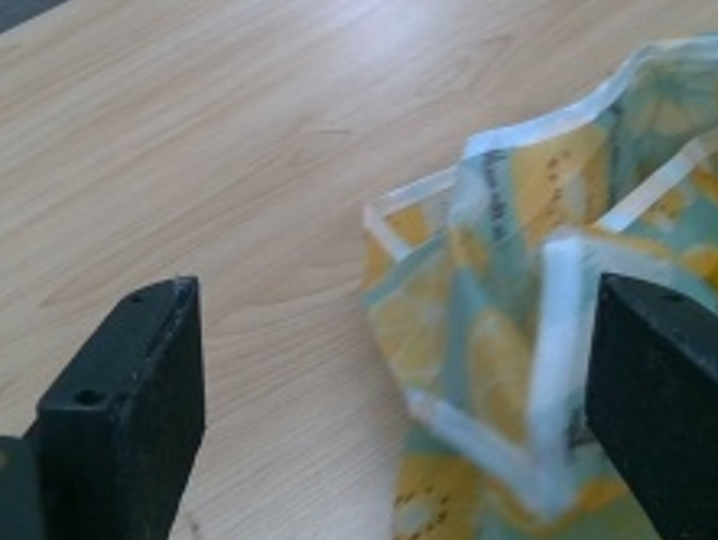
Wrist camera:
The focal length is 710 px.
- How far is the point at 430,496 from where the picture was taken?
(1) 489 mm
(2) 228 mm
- 2
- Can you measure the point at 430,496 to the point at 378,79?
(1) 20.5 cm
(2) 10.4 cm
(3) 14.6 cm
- 1
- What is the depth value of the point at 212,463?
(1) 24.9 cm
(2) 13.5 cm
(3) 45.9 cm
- 1
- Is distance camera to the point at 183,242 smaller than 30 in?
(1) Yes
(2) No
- 1
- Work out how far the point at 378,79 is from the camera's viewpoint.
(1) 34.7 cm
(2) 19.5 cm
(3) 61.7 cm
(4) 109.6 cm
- 1
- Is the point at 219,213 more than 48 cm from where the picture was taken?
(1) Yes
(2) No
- 2
